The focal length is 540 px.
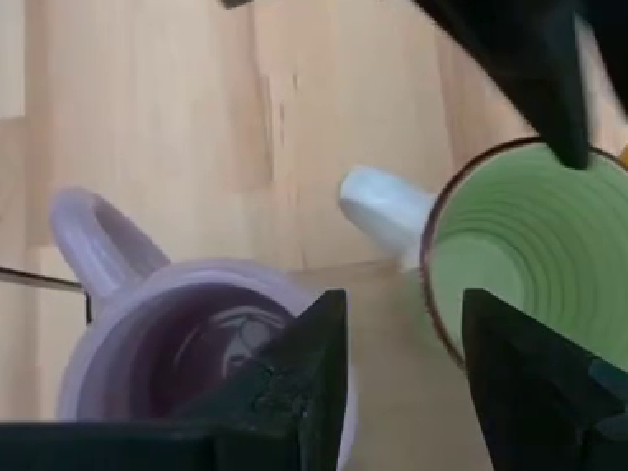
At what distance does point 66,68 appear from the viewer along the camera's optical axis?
1.084 feet

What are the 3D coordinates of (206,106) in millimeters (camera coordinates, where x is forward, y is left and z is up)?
(327, 64, 78)

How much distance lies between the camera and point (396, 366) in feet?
0.843

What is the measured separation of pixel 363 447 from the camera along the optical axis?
25.0 centimetres

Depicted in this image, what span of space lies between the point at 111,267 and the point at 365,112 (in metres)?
0.205

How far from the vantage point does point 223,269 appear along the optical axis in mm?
159

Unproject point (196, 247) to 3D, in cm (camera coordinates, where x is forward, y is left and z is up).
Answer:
(31.1, 6.5, -0.7)

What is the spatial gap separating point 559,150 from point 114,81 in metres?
0.268

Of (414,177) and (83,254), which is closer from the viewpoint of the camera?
(83,254)

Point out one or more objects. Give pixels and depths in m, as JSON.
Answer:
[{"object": "green mug", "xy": [554, 274], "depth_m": 0.212}]

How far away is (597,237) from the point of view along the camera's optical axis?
0.188 metres

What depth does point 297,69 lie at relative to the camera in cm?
33.2

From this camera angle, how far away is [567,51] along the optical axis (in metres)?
0.132

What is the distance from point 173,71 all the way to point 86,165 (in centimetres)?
7.6

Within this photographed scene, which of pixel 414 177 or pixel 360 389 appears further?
pixel 414 177

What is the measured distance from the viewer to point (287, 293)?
0.160 meters

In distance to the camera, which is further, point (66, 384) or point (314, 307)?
point (66, 384)

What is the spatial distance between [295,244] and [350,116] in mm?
87
